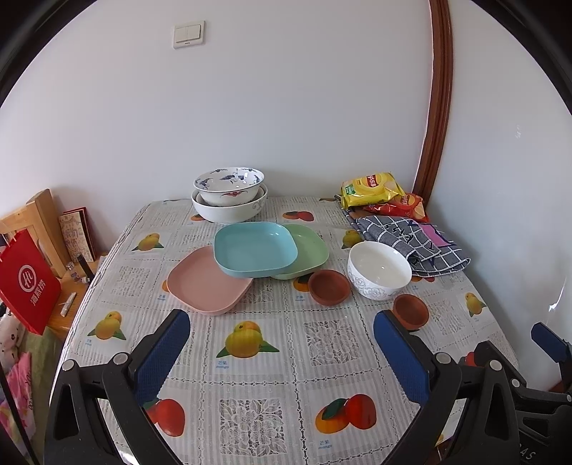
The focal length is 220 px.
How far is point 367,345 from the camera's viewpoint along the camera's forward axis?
11.71 inches

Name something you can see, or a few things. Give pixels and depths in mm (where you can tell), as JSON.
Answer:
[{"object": "blue plate", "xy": [255, 249], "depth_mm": 413}, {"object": "green plate", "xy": [309, 250], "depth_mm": 463}, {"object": "pink plate", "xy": [206, 281], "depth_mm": 375}, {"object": "red bag", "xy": [27, 283]}, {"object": "fruit-print table", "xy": [272, 386], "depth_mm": 246}, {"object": "folded checked cloth", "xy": [411, 238], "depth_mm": 481}]

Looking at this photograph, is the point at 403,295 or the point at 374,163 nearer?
the point at 403,295

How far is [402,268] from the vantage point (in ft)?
1.220

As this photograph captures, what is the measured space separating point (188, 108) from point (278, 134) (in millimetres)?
280

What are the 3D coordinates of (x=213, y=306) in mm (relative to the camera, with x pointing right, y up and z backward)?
(-111, -92, -336)

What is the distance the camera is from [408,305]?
0.334 metres

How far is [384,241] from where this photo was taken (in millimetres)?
430

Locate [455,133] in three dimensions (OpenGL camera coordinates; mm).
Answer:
(585, 390, -494)

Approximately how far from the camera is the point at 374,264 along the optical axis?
40.3cm

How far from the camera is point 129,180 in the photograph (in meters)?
0.574

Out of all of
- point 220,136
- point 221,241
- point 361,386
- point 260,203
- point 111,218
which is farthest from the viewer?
point 111,218

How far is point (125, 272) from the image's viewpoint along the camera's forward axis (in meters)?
0.380

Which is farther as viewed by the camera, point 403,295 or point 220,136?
point 220,136

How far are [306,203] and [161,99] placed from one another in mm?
552

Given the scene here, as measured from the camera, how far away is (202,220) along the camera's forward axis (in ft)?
1.801

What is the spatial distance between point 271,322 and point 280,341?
0.119 feet

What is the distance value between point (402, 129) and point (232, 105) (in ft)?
1.829
